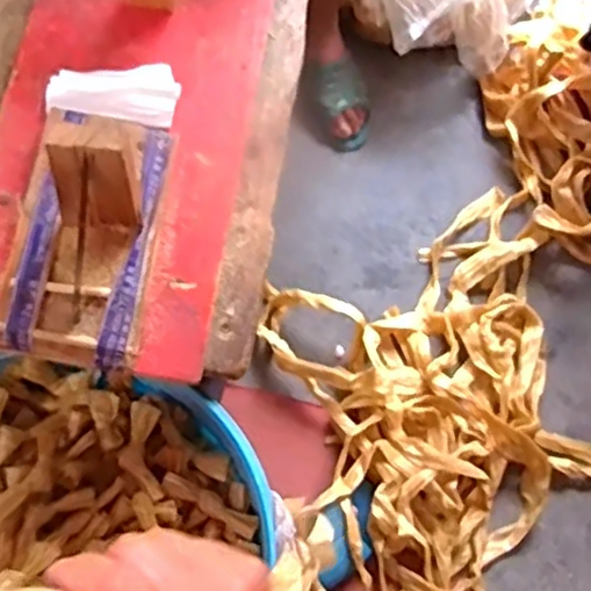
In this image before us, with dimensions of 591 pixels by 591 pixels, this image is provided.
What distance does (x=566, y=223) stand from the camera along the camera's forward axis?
99.4 centimetres

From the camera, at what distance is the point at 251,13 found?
1.807ft

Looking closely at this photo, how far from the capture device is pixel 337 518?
82.3 centimetres

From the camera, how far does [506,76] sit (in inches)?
42.30

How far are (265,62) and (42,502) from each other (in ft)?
1.187

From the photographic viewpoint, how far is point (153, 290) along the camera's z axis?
470 mm

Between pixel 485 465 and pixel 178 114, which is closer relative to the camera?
pixel 178 114

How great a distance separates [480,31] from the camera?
3.395 feet

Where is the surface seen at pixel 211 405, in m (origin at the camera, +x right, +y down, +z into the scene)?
(-0.062, 0.082, 0.542)

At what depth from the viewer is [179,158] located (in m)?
0.505

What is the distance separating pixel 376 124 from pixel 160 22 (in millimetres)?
560

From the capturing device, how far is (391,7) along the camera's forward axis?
985 millimetres

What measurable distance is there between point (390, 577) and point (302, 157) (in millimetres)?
532

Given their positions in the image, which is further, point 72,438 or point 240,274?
point 72,438

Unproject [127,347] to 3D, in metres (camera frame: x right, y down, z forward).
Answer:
(-0.101, 0.031, 0.435)

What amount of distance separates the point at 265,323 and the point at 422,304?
209 mm

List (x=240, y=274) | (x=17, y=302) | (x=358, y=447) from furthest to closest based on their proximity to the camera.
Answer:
(x=358, y=447)
(x=240, y=274)
(x=17, y=302)

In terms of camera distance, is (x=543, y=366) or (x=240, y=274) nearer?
(x=240, y=274)

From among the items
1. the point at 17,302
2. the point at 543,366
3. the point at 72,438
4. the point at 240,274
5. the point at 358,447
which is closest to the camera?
the point at 17,302

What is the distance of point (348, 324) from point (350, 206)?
0.164 meters

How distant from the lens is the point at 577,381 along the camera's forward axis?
986 mm

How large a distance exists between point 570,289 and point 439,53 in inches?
15.66

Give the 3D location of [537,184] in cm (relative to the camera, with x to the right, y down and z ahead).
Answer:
(33.2, -15.3, 103.5)
